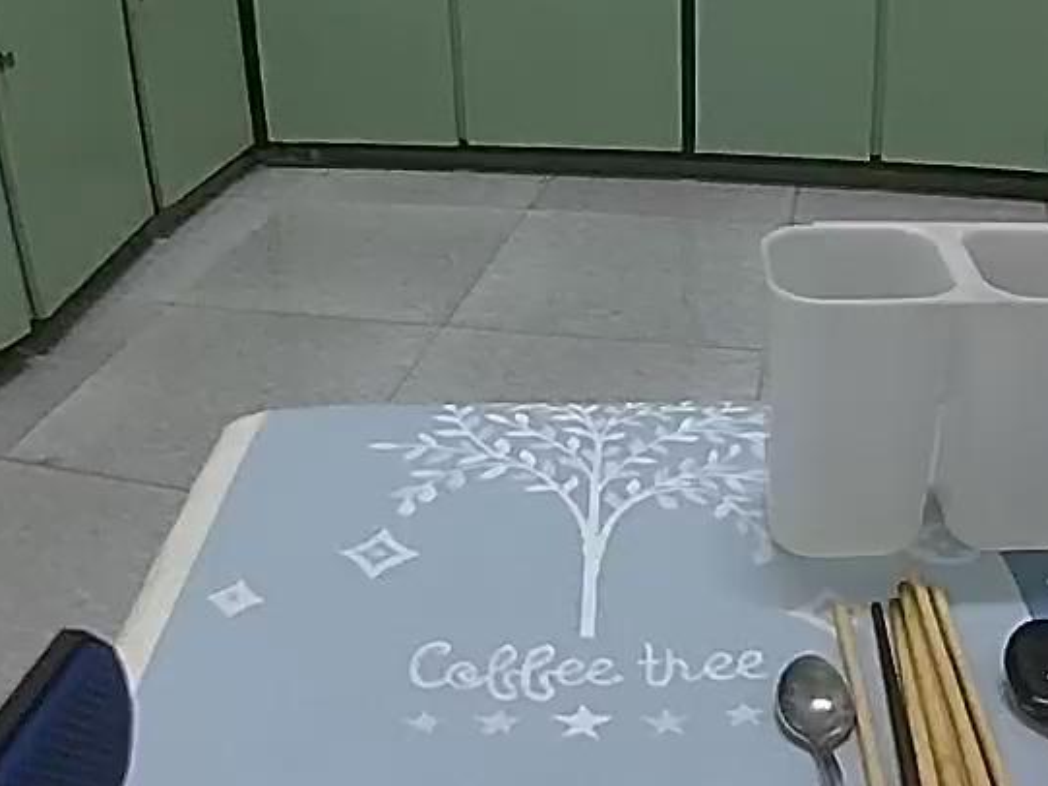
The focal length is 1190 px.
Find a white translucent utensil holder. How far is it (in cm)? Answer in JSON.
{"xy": [957, 361], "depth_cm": 44.2}
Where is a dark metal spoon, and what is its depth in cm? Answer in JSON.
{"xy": [1045, 657], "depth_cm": 39.5}
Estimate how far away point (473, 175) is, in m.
2.411
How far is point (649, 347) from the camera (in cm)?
173.3
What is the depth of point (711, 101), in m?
2.270
